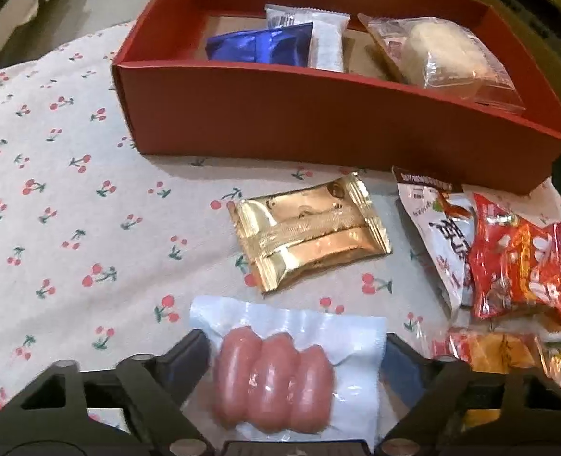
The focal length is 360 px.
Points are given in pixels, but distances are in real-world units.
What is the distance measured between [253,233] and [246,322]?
0.163 ft

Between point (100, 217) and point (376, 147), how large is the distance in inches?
6.28

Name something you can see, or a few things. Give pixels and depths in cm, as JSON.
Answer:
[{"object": "table", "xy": [33, 223], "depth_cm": 17.5}, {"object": "sausage pack", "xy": [285, 380], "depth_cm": 13.8}]

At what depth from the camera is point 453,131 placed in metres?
0.18

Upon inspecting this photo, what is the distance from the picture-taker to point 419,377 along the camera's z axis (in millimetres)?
99

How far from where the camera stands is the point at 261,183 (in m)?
0.20

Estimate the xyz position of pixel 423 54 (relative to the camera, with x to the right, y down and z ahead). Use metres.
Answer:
(0.085, -0.108, 0.189)

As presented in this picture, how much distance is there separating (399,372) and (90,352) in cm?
13.9

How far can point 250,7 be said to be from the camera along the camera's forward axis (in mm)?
284

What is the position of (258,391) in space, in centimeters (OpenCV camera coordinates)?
(-0.9, 6.5, 13.4)

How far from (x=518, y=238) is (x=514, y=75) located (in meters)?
0.16

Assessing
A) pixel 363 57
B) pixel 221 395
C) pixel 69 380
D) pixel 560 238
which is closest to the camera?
pixel 69 380

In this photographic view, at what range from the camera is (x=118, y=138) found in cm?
21.0

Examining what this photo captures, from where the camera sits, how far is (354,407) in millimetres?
139

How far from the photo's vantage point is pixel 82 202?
185 mm

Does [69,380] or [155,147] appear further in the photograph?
[155,147]

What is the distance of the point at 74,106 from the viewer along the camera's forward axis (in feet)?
0.72

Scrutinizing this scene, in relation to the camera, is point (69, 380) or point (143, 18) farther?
point (143, 18)
